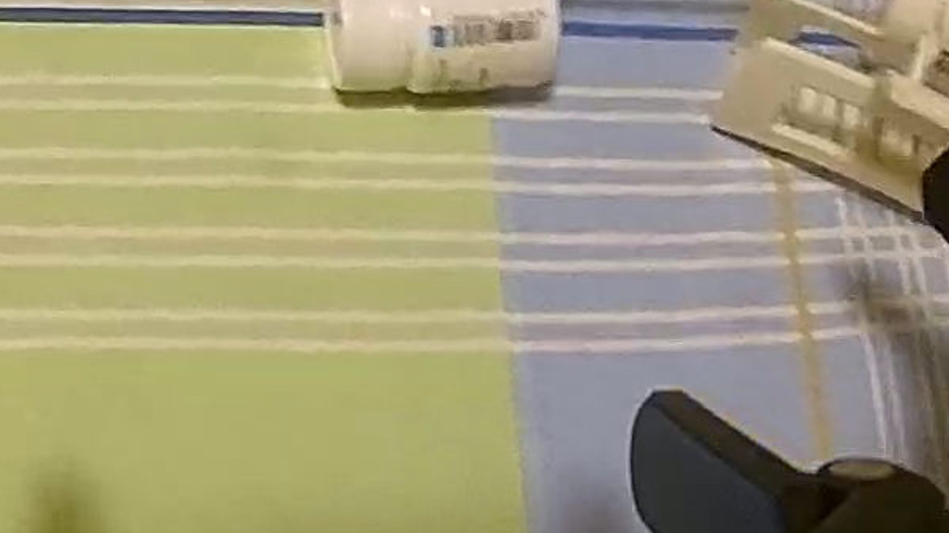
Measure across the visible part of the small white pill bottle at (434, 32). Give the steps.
Physical span ≈ 5.0 cm
Endpoints: (327, 42), (560, 22)
Apparent span = √((560 - 327)² + (42 - 22)²) = 234 px
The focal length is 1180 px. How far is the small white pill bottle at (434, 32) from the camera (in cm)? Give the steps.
Depth = focal length · physical span / apparent span = 1180 · 5.0 / 234 = 25.2 cm
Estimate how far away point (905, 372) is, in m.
0.242
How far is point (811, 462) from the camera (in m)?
0.231
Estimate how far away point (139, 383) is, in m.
0.226
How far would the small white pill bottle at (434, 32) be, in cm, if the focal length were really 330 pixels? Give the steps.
Depth = focal length · physical span / apparent span = 330 · 5.0 / 234 = 7.1 cm
